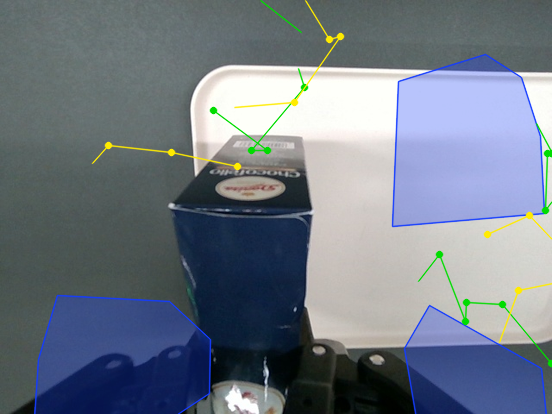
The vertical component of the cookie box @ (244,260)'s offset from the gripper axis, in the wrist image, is 5.0 centimeters up.
